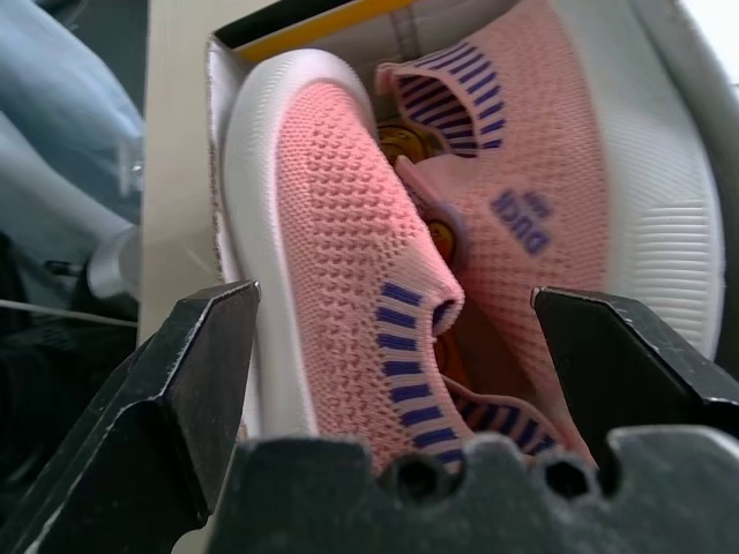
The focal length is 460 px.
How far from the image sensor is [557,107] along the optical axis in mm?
124

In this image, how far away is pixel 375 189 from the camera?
11.5cm

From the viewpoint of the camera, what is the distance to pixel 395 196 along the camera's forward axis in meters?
0.115

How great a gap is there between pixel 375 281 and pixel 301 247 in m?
0.020

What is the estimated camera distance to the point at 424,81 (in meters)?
0.157

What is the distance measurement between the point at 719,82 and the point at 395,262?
0.081 meters

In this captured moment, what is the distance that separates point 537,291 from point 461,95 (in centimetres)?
7.7

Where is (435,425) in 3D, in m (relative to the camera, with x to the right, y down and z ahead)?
(0.016, 0.033, 0.103)

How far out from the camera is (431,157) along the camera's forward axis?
0.159 m

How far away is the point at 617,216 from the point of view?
0.351ft

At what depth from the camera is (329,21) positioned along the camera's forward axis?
15.4cm

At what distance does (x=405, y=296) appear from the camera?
10.9 centimetres

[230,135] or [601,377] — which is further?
[230,135]

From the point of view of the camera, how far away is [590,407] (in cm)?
8.0

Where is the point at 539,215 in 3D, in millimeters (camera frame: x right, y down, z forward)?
(47, -16, 121)

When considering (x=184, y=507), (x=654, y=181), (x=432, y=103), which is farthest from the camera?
(x=432, y=103)

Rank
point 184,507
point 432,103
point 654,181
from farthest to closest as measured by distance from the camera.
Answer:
1. point 432,103
2. point 654,181
3. point 184,507

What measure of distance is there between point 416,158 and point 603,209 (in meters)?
0.071

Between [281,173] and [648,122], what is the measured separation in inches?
3.59

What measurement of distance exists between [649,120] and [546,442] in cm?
8.2

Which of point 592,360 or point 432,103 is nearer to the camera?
point 592,360

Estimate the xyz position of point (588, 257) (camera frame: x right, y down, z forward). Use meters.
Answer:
(0.055, -0.005, 0.110)
